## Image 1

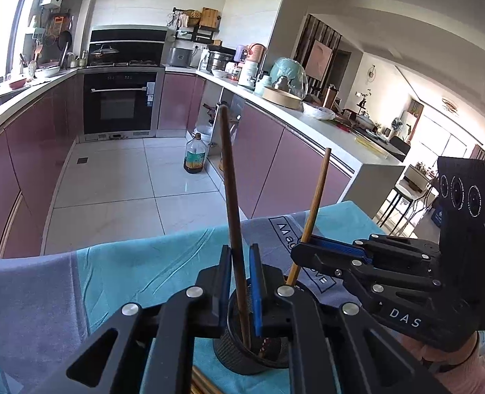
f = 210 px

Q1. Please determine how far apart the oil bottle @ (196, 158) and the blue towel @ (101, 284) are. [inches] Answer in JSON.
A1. {"value_in": 61}

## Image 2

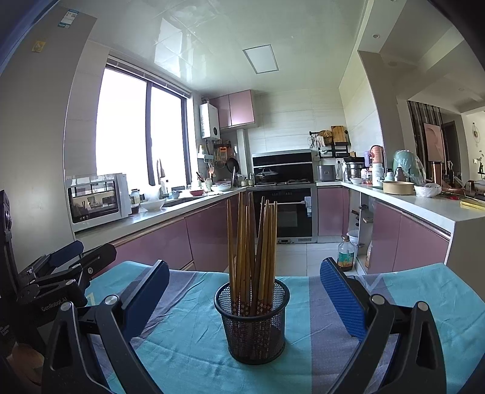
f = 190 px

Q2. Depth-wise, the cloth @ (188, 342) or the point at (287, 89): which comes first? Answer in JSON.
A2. {"value": "cloth @ (188, 342)"}

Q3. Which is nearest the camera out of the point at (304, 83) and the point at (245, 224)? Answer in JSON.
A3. {"value": "point at (245, 224)"}

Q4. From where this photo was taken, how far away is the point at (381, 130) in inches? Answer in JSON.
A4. {"value_in": 48}

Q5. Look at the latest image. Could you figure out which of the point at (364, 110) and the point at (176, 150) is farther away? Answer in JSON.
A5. {"value": "point at (176, 150)"}

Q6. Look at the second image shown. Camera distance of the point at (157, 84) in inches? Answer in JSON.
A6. {"value_in": 62}

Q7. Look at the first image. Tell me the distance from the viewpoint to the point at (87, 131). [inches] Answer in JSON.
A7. {"value_in": 65}

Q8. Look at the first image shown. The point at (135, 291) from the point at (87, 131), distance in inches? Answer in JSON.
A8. {"value_in": 86}

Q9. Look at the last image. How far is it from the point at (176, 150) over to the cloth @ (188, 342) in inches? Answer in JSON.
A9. {"value_in": 90}

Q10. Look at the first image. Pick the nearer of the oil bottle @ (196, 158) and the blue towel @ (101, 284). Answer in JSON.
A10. {"value": "blue towel"}

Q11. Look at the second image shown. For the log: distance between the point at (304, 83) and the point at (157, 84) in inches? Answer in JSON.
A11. {"value_in": 78}

